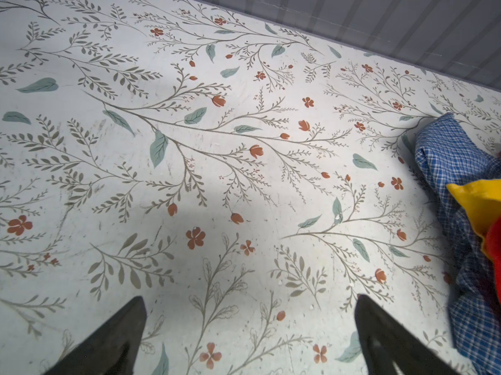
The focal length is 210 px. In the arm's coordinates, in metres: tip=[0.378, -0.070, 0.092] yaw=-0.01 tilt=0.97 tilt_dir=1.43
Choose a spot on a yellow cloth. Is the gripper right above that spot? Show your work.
Yellow cloth: at (486, 198)
Spot straight below the gripper: (228, 308)
Error right in the picture ≈ 0.237 m
Error up in the picture ≈ 0.084 m
Picture right, in the arm's axes = (cos(yaw), sin(yaw)) = (cos(-0.01), sin(-0.01)) = (1.000, -0.010)
Picture up, in the arm's axes = (-sin(yaw), cos(yaw)) = (0.010, 1.000)
Move = error right × picture right + error up × picture up = 0.237 × (1.000, -0.010) + 0.084 × (0.010, 1.000) = (0.238, 0.082) m
New position = tip + move = (0.378, -0.070) + (0.238, 0.082) = (0.616, 0.012) m
Length of the move = √(0.238² + 0.082²) = 0.252 m
Lined up (within 0.02 m)? 0.252 ≥ 0.02, so no
